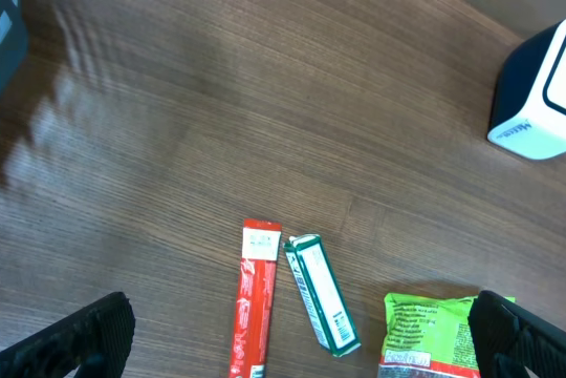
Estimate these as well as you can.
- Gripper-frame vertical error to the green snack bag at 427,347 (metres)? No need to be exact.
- It's 0.19 metres down.
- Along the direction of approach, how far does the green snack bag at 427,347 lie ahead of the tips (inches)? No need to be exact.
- Still 6 inches.
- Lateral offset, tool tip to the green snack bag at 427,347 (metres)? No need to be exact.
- Should be 0.11 metres to the right.
